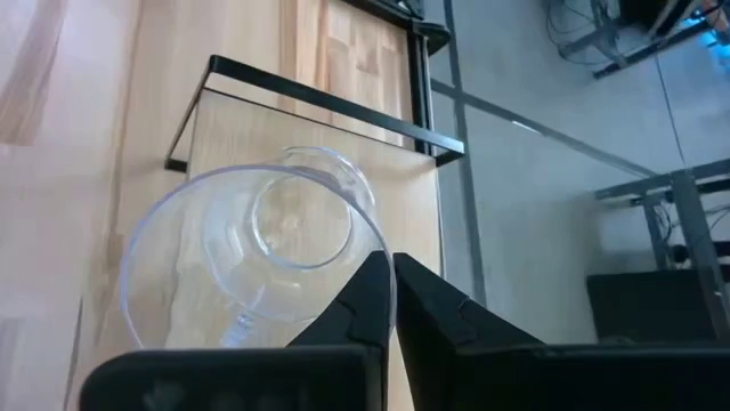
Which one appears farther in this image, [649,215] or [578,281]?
[649,215]

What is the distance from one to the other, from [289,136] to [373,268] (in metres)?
0.181

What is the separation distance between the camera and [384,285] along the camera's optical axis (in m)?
0.082

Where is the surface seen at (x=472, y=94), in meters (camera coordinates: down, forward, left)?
(-0.629, 2.148, -0.630)

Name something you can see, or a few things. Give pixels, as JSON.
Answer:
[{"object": "clear glass cup", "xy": [245, 257]}]

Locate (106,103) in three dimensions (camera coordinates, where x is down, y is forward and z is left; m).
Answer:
(-0.088, 0.327, 0.228)

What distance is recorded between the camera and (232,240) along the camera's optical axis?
147 mm

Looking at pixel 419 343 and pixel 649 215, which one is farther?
pixel 649 215

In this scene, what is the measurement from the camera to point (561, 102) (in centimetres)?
273.6

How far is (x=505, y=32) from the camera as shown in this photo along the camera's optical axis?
2538mm

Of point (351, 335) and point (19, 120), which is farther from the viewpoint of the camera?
point (19, 120)

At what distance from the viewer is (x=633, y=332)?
205.8cm

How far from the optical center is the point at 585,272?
2.332 metres

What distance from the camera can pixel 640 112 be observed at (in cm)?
343.6

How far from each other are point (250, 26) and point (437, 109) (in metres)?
1.626

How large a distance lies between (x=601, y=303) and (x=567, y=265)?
29.7 cm

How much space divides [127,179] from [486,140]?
2.033 m

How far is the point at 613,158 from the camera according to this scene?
9.897 feet
